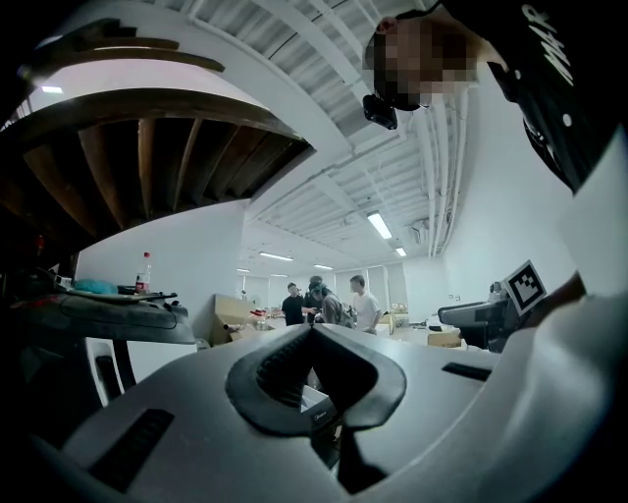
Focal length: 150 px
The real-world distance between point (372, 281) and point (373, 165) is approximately 4.2 meters.
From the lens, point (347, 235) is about 3.8 meters away.
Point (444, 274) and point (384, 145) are 4.9 meters apart.
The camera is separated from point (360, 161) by 1.2 meters.
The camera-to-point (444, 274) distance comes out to 3.8 meters.
